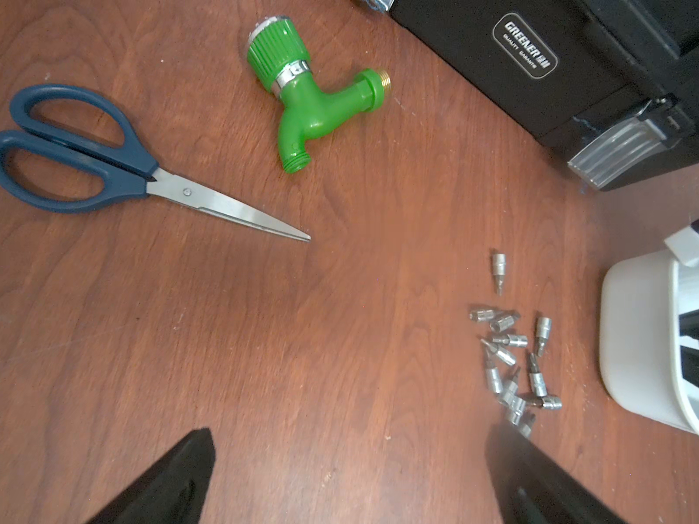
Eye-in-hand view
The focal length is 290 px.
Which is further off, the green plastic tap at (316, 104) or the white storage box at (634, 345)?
the white storage box
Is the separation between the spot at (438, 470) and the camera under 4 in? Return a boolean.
false
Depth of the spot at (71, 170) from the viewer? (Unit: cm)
17 cm
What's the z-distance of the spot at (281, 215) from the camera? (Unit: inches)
8 in
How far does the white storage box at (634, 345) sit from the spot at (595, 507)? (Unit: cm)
28 cm
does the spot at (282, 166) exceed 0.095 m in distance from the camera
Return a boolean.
true
